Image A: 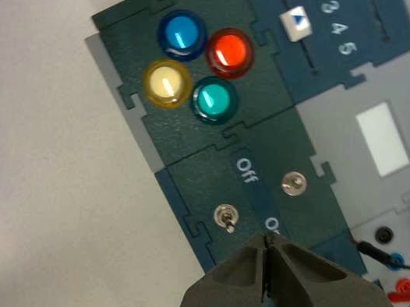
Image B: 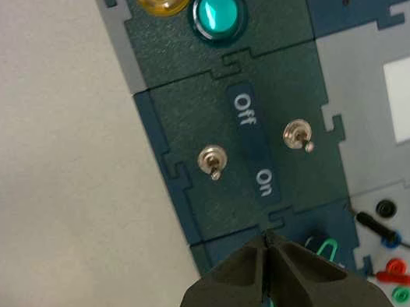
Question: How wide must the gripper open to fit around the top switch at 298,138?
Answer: 17 mm.

